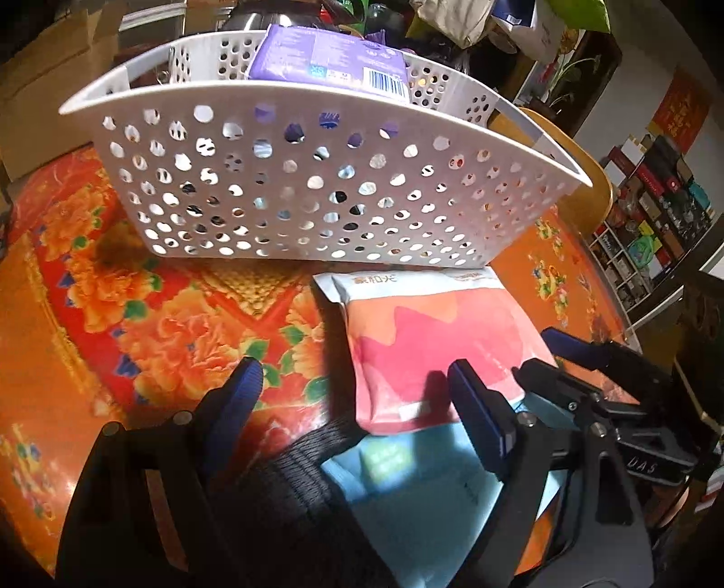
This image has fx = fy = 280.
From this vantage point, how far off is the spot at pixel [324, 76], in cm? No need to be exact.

14 centimeters

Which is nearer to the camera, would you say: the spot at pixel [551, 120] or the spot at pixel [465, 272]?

the spot at pixel [465, 272]

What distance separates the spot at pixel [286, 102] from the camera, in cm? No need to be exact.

8 centimeters

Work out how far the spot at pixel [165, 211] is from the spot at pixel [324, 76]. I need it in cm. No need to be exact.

13 centimeters

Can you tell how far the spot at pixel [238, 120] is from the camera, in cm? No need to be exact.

8 centimeters

